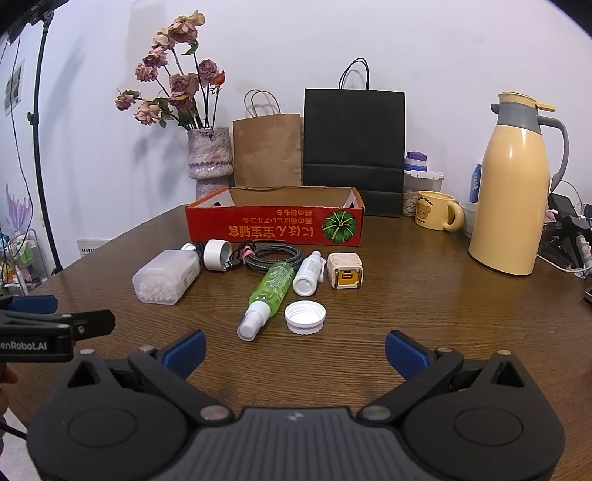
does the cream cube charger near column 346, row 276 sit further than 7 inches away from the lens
yep
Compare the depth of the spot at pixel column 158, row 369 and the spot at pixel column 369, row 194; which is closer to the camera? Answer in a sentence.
In the comparison between the spot at pixel column 158, row 369 and the spot at pixel column 369, row 194, the closer to the camera is the spot at pixel column 158, row 369.
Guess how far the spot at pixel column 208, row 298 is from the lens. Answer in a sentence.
The estimated depth of the spot at pixel column 208, row 298 from the camera is 13.1 inches.
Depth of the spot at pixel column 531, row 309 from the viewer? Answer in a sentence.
From where the picture was taken, the spot at pixel column 531, row 309 is about 11.0 inches away.
